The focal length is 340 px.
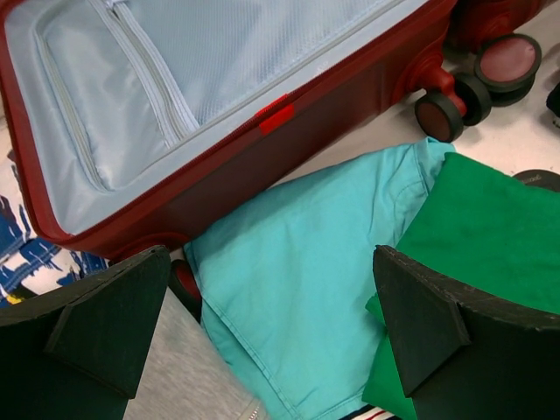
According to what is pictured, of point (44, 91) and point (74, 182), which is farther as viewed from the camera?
point (44, 91)

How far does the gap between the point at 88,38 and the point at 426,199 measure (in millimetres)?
425

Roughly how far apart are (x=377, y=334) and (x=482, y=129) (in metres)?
0.241

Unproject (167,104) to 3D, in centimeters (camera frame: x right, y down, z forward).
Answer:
(-11.1, -10.7, 32.9)

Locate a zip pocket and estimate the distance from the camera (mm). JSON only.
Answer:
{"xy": [114, 105], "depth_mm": 356}

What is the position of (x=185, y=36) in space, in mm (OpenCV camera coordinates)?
(-106, -194, 370)

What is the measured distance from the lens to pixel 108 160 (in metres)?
0.320

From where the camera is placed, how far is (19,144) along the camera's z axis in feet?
1.021

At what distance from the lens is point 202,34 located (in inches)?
14.23

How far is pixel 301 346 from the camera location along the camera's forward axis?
28.6cm

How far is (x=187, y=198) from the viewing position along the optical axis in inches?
11.18

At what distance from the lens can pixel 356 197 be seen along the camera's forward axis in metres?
0.317

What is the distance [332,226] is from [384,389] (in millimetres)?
137

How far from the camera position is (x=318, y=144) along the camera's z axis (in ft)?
1.117

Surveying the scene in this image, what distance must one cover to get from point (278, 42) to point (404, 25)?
4.44 inches

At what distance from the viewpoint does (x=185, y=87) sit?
0.337 metres

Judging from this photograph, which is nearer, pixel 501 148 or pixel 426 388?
pixel 426 388

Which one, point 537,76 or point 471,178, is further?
point 537,76
